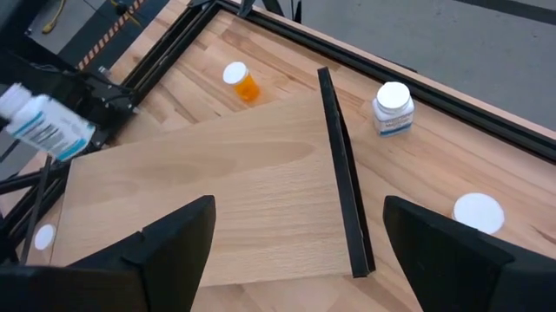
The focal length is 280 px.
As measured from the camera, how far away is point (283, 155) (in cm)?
30.6

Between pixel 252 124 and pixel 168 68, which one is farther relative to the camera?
pixel 168 68

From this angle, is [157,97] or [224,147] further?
[157,97]

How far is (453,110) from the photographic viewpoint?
1.286ft

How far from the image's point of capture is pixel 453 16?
1.356 m

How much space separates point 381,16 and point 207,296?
1.592 meters

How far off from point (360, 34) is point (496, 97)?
715 millimetres

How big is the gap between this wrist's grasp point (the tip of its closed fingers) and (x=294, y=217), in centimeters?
17.5

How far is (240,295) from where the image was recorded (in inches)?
16.46

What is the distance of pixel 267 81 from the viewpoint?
54.0 centimetres

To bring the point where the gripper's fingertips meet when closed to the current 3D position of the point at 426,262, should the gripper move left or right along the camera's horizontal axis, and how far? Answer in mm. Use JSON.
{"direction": "right", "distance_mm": 33}

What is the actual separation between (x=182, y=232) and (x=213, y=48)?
2.034 ft

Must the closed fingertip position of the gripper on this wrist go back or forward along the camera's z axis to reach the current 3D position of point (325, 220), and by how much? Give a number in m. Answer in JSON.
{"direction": "forward", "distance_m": 0.158}

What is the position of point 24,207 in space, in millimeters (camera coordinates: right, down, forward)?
(-580, 117, 643)

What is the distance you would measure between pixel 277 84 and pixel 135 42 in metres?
0.460

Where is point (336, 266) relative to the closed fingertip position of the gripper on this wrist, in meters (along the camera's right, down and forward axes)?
(0.043, 0.079, 0.141)

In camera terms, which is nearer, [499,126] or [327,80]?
[327,80]

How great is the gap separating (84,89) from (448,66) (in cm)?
140.7

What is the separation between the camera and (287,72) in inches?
20.91

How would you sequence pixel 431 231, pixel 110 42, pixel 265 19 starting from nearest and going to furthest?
pixel 431 231, pixel 265 19, pixel 110 42

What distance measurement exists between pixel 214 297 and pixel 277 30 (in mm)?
500

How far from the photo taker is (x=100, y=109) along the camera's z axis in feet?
1.964

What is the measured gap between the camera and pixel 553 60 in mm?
1138

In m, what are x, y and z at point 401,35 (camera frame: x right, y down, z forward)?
(0.638, -0.617, 1.418)

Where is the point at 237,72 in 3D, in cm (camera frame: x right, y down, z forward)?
(-6.6, -14.6, 48.4)

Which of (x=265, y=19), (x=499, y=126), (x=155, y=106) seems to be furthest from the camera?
(x=155, y=106)

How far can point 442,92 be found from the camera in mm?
403
